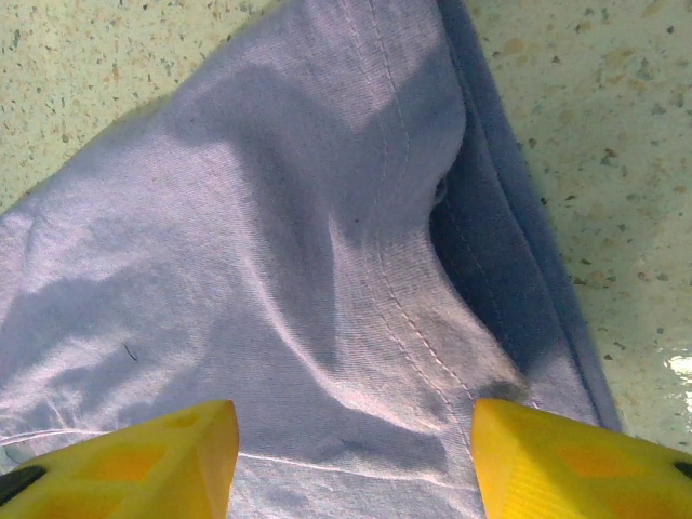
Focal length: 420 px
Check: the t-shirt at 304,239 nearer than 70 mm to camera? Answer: no
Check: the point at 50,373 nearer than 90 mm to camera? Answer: no
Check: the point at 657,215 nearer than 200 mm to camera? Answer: yes
